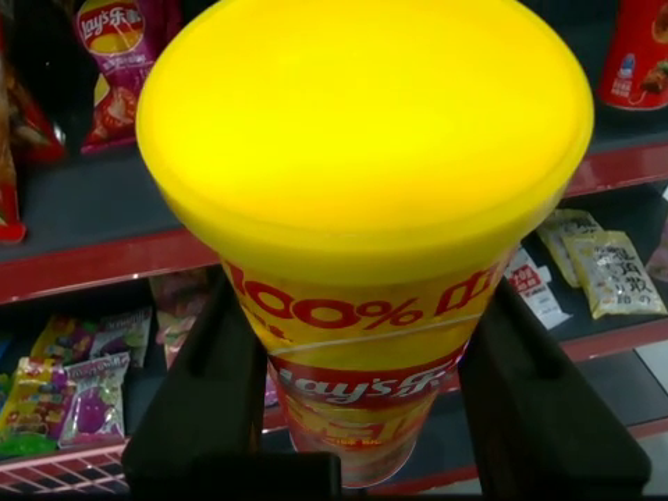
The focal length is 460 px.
I'd like the distance from the camera to point (656,240).
89.5cm, roughly.
Can you tell me which is farther away, point (663,100) or point (91,363)?
Looks like point (91,363).
Could you estimate how far point (125,59) is from the camera?
Depth: 48.9cm.
Depth of point (585,329) from the viewer?
79.5cm.
distance camera point (665,402)
Depth: 112.0cm.
Please compute the straight-line distance between point (585,329) and point (91,363).
Estimated: 85.9cm.
Point (171,284) and point (663,100): distance?
My estimate is 79.4cm.
i need the depth for point (171,284)
Somewhere near 87.4cm.
